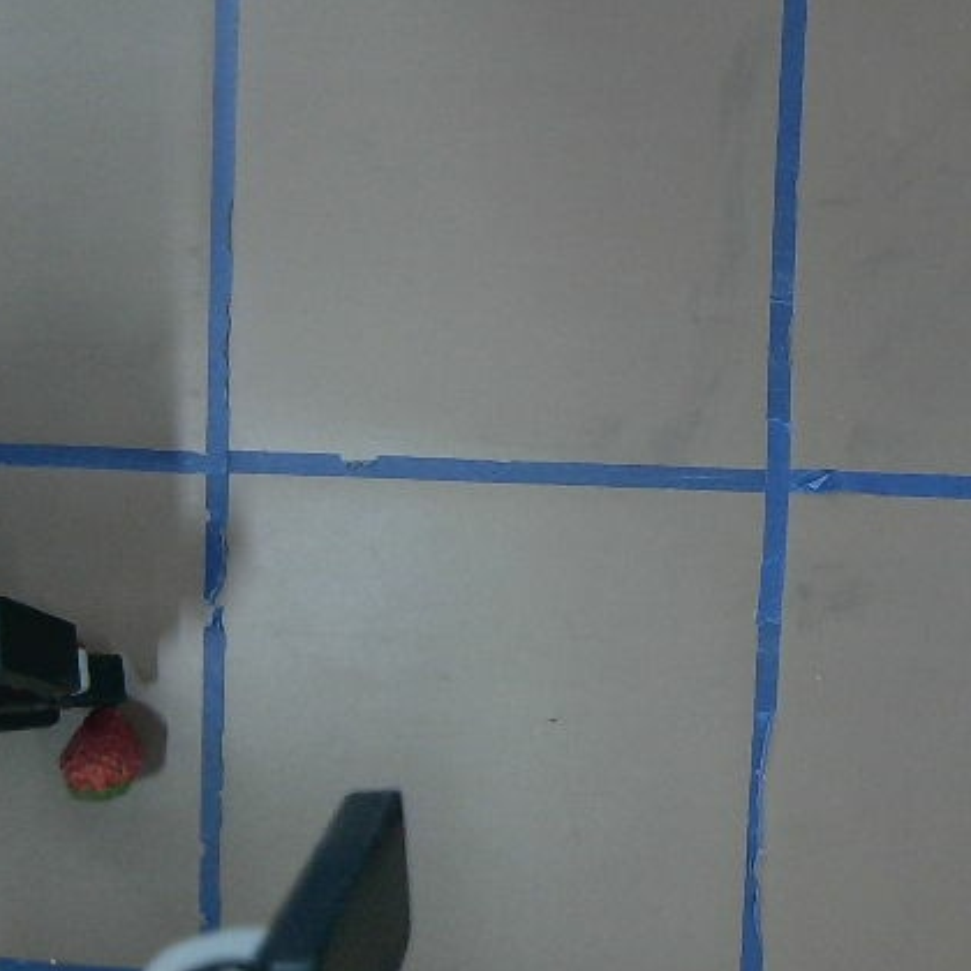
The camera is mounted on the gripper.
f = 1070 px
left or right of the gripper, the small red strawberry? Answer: left
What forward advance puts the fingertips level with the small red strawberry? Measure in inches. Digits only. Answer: 11.1
